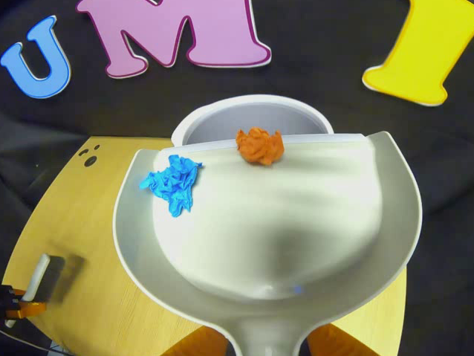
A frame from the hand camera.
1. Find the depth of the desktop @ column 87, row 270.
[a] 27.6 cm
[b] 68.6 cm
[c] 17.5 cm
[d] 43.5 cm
[d]
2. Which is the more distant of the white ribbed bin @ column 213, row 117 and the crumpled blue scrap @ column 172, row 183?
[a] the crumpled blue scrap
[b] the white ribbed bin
[b]
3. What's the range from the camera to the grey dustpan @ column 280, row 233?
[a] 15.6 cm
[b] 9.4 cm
[a]
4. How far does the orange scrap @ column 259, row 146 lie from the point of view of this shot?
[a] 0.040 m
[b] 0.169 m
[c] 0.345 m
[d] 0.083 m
[b]
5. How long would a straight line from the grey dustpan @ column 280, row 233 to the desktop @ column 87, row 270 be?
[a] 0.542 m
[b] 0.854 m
[a]
